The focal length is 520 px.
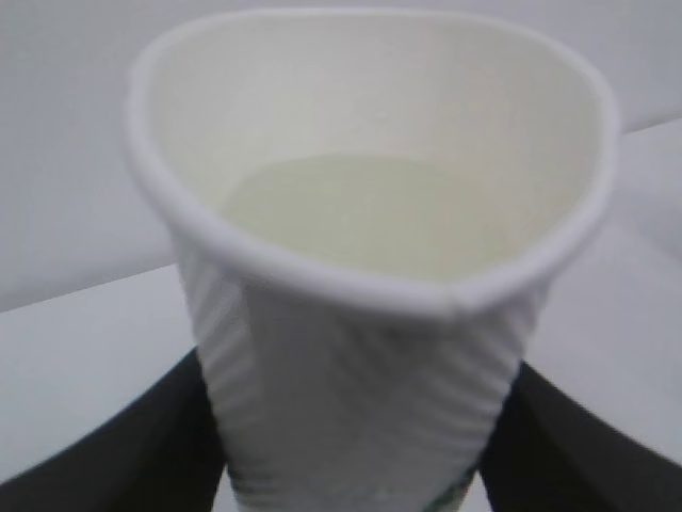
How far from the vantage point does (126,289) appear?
0.390 m

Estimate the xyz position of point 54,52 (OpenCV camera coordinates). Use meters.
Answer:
(-0.172, -0.111, 0.317)

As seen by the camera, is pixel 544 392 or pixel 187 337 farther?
pixel 187 337

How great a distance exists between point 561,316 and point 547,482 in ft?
0.973

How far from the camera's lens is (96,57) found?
0.329m

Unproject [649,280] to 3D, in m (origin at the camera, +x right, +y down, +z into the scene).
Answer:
(0.221, 0.030, 0.380)

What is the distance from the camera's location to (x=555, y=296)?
0.369 m

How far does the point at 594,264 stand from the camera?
0.399 metres

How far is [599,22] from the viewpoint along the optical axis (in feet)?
1.691

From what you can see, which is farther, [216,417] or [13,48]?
[13,48]

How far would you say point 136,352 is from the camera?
1.104 feet

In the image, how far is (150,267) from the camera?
17.14 inches

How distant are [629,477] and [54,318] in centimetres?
38.0

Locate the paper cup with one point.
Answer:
[362, 353]

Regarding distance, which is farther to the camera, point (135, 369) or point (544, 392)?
point (135, 369)

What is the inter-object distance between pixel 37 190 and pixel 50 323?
91mm

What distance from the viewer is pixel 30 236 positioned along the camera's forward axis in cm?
37.5

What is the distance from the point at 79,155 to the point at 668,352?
399 millimetres
